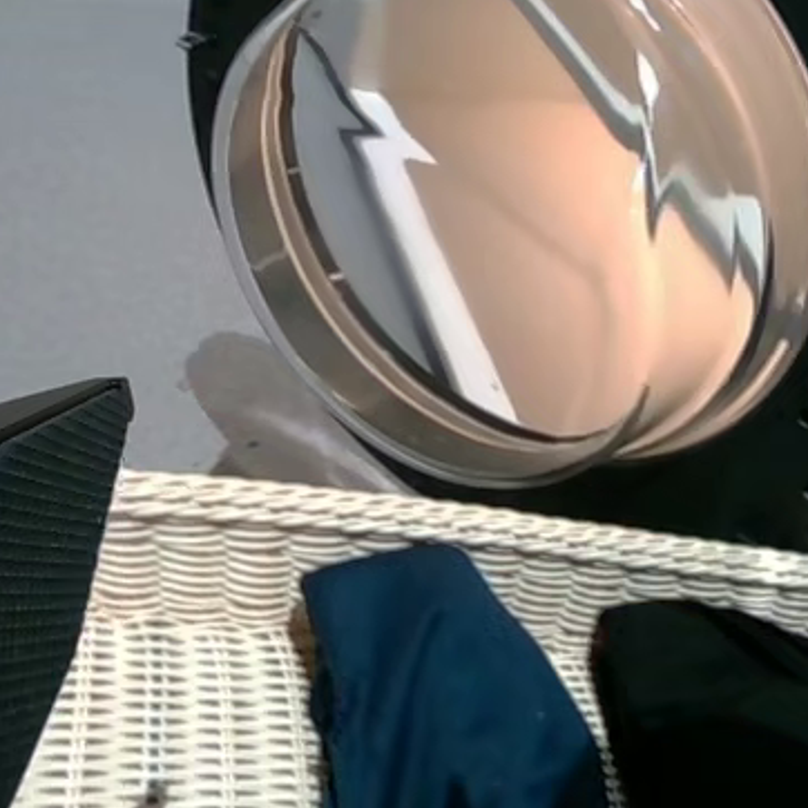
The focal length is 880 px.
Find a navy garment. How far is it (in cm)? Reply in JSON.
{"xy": [460, 748], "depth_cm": 27.6}
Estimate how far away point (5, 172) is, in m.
0.98
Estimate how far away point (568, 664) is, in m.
0.37
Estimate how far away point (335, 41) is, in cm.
37.4
